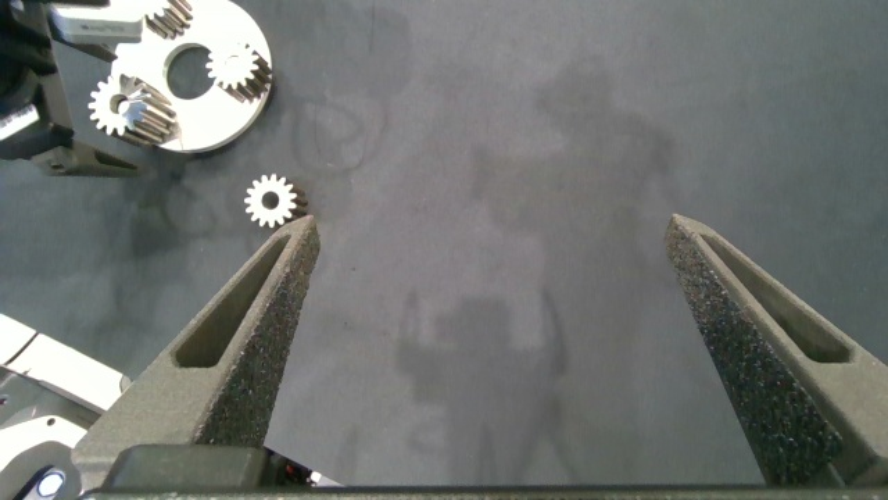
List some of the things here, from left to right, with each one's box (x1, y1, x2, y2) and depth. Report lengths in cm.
small white gear: [87, 75, 176, 144]; 35.3 cm
small white gear: [207, 43, 272, 101]; 35.6 cm
small white gear: [244, 175, 307, 228]; 36.3 cm

